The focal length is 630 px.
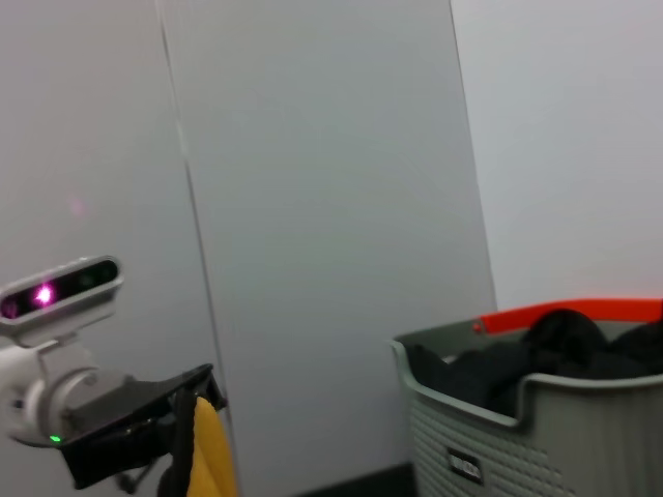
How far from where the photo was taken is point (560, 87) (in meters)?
0.719

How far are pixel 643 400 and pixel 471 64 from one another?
0.610 meters

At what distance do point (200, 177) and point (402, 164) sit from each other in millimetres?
268

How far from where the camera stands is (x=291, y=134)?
2.616ft

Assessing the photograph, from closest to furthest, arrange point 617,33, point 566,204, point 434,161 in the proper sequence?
point 617,33
point 566,204
point 434,161

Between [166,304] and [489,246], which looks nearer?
[166,304]

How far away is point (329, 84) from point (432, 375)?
421mm

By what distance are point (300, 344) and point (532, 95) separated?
41.6cm

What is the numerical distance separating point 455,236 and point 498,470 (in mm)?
446

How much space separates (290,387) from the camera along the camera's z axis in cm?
78.6

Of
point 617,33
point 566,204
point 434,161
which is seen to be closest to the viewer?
point 617,33

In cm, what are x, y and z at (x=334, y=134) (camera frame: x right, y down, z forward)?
(-0.5, -15.2, 81.5)

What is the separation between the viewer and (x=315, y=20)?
32.04 inches

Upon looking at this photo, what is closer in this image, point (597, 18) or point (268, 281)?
point (597, 18)

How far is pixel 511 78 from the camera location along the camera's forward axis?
790 mm

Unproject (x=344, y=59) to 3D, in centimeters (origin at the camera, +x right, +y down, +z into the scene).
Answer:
(0.8, -25.0, 82.4)

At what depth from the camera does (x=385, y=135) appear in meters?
0.838

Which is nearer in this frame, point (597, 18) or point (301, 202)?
point (597, 18)

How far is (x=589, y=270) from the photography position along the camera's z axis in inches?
28.23

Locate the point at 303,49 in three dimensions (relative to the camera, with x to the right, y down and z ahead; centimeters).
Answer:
(-4.5, -25.8, 80.6)

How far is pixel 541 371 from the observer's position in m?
0.559

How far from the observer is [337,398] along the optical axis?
80.5 centimetres

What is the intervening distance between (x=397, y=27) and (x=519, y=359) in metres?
0.496
